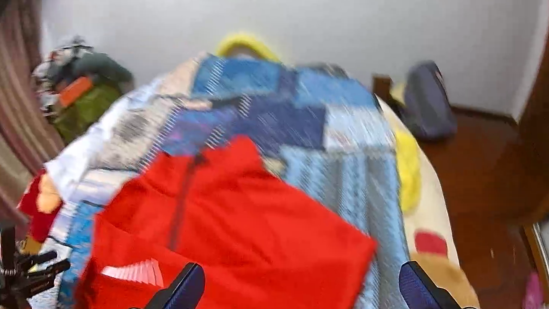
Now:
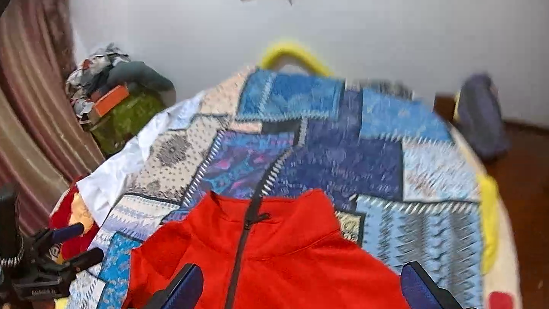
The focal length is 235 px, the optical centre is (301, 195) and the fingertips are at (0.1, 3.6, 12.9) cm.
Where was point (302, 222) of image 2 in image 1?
[233, 162]
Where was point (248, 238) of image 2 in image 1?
[192, 180]
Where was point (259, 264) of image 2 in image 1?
[200, 198]
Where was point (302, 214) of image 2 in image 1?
[233, 156]
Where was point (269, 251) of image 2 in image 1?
[207, 187]
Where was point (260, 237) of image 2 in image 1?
[201, 178]
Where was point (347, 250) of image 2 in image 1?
[268, 180]
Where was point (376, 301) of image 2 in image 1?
[295, 221]
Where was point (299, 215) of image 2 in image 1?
[231, 157]
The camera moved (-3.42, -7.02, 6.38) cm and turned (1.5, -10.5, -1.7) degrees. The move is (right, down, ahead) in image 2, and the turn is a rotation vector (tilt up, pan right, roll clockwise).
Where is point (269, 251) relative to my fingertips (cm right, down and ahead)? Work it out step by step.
Same point in image 1: (207, 187)
Lens distortion: small
With the camera's turn undone = (207, 187) rotated by (-1.5, 10.5, 1.7) degrees = (254, 191)
Shift in y = 191 - 251 = -60 px
Pixels from centre = 191 - 195 = -4 px
Depth = (focal length · move down - pixels from centre · move ahead) / shift = (235 · (-7.02) - (-4) · 6.38) / (-60) = (-1649.7 - (-25.52)) / (-60) = -1624.18 / (-60) = 27.1 cm
Right of the camera ≈ -3.7 cm
Down from the camera ≈ 6.7 cm
Offset = (right, down, depth) - fingertips = (-3.7, 6.7, 27.1) - (0.1, 3.6, 12.9) = (-3.8, 3.1, 14.2) cm
If I closed now, would that point be between the fingertips? no
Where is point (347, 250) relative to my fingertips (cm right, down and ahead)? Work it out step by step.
Same point in image 1: (268, 180)
Lens distortion: small
With the camera's turn undone = (268, 180) rotated by (-1.5, 10.5, 1.7) degrees = (312, 186)
Shift in y = 186 - 250 = -64 px
Pixels from centre = 186 - 195 = -9 px
Depth = (focal length · move down - pixels from centre · move ahead) / shift = (235 · (-7.02) - (-9) · 6.38) / (-64) = (-1649.7 - (-57.42)) / (-64) = -1592.28 / (-64) = 24.9 cm
Right of the camera ≈ 5.0 cm
Down from the camera ≈ 6.0 cm
Offset = (right, down, depth) - fingertips = (5.0, 6.0, 24.9) - (0.1, 3.6, 12.9) = (4.9, 2.4, 12.0) cm
If I closed now, would that point be between the fingertips? no
